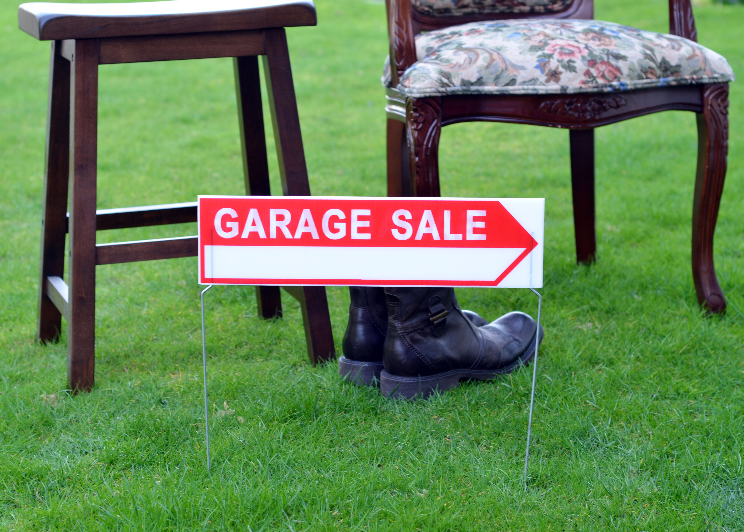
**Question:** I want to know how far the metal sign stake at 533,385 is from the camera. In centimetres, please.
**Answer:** 183.8 cm

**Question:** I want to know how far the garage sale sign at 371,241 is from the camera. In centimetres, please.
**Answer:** 182.7 cm

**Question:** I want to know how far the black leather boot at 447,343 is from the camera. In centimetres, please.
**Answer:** 216.4 cm

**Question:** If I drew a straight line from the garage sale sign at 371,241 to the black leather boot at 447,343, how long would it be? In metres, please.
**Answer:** 0.420 m

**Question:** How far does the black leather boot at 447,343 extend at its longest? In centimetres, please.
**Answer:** 31.5 cm

